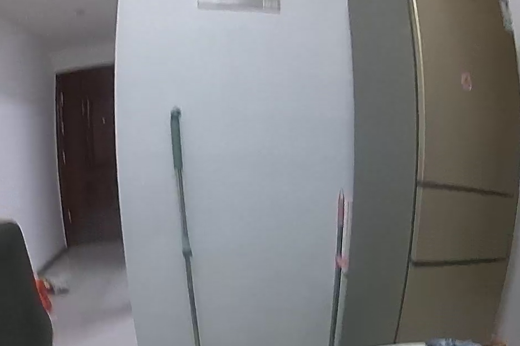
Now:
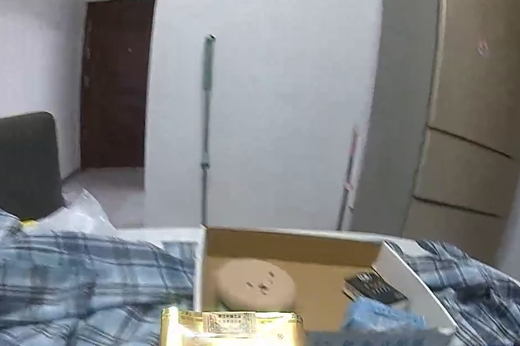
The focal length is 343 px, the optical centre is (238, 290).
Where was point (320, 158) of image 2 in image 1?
[307, 228]
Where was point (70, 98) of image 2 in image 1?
[48, 179]
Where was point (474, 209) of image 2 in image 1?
[475, 260]
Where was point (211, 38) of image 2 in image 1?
[177, 111]
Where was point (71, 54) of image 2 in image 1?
[45, 129]
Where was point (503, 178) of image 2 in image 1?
[500, 219]
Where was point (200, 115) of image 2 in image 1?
[175, 199]
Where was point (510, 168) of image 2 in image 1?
[507, 206]
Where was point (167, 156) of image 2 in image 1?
[147, 246]
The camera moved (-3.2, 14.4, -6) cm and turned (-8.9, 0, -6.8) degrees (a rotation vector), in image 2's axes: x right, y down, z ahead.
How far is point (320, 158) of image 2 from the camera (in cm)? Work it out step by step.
In image 1: (307, 228)
Lens distortion: too large to triangulate
Estimated depth ≈ 140.5 cm
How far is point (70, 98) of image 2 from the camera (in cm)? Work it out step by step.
In image 1: (48, 179)
Lens distortion: too large to triangulate
Estimated depth ≈ 300.7 cm
